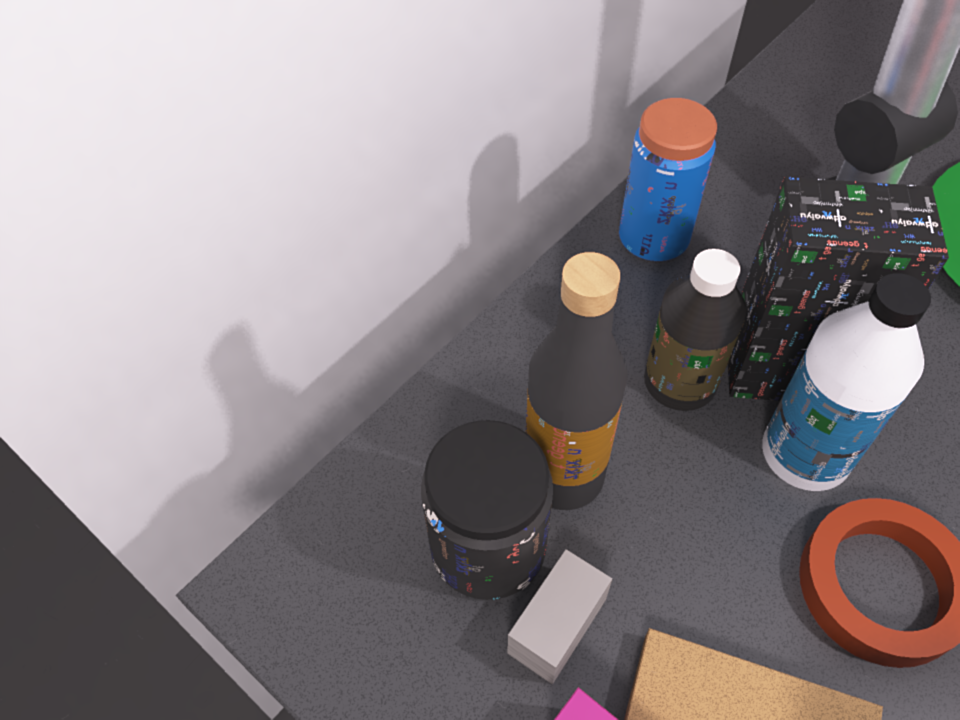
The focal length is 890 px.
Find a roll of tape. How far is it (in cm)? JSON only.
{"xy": [853, 622], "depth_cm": 57.1}
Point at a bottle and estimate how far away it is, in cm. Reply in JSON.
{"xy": [696, 333], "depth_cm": 60.7}
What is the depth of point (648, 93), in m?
1.123
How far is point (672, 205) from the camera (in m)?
0.706
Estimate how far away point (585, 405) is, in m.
0.525
